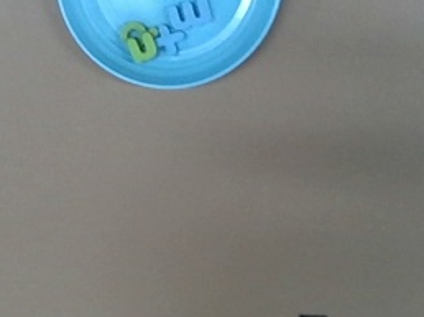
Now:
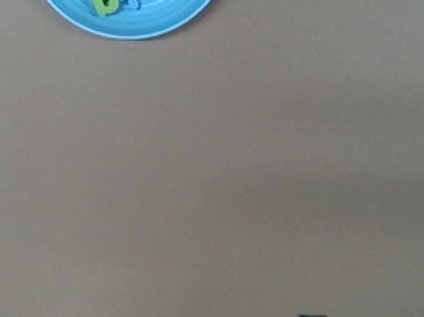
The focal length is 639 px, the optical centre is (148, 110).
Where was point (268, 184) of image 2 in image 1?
[304, 237]
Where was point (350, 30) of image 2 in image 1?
[397, 82]
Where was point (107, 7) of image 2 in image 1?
[144, 53]
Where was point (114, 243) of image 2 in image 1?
[141, 292]
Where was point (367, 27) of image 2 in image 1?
[415, 79]
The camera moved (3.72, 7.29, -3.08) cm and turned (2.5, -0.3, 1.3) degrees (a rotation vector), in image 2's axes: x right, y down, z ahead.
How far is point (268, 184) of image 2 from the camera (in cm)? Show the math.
Same point in image 1: (304, 237)
Lens distortion: small
With the camera's turn undone = (304, 237) rotated by (-2.5, 0.3, -1.3) degrees = (312, 263)
Parallax in y = 263 - 184 = 79 px
Pixels from centre = 263 - 110 = 153 px
Depth = (focal length * move down - pixels from centre * move ahead) / parallax = (639 * 7.29 - 153 * (-3.08)) / 79 = (4658.31 - (-471.24)) / 79 = 5129.55 / 79 = 64.9 cm
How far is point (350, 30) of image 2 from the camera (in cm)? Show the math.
Same point in image 1: (397, 82)
Lens distortion: small
With the camera's turn undone = (397, 82) rotated by (-2.5, 0.3, -1.3) degrees = (400, 104)
Parallax in y = 104 - 30 = 74 px
Pixels from centre = 104 - 110 = -6 px
Depth = (focal length * move down - pixels from centre * move ahead) / parallax = (639 * 7.29 - (-6) * (-3.08)) / 74 = (4658.31 - 18.48) / 74 = 4639.83 / 74 = 62.7 cm
